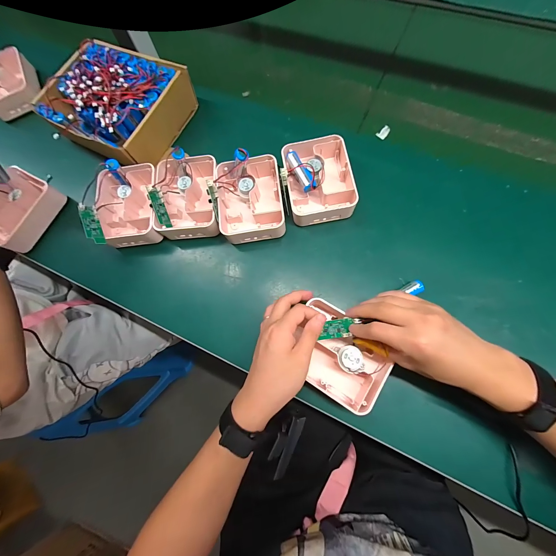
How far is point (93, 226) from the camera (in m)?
0.382
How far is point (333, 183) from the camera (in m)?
0.380
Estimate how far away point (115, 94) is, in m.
0.408
